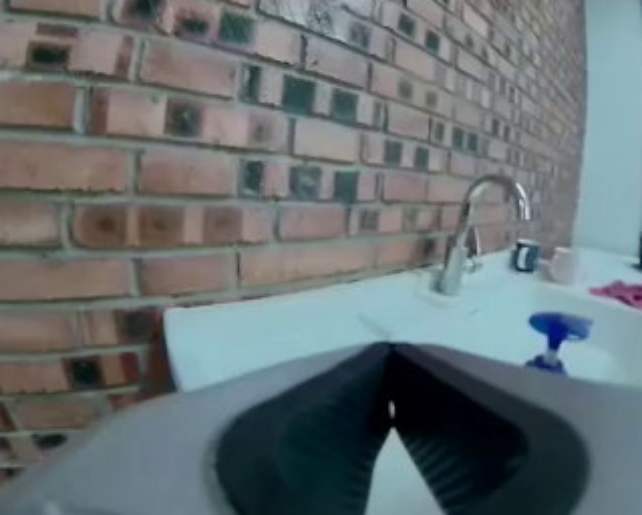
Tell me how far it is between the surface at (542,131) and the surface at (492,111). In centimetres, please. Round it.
40 cm

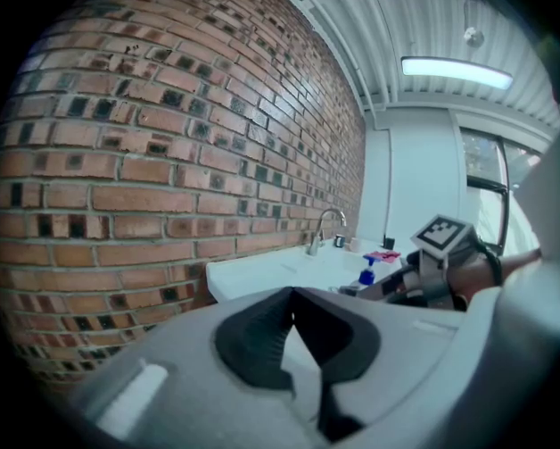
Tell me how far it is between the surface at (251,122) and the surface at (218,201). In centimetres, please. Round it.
27 cm

